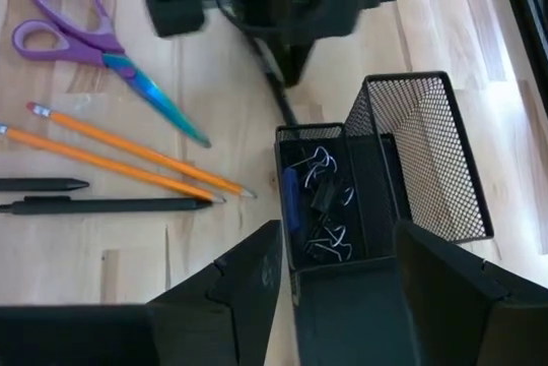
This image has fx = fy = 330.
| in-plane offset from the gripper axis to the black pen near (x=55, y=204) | 198 millimetres left; 42 millimetres down. |
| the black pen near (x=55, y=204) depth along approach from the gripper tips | 119 millimetres. |
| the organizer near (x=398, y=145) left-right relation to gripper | Right. |
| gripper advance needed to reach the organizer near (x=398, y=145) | 193 millimetres. |
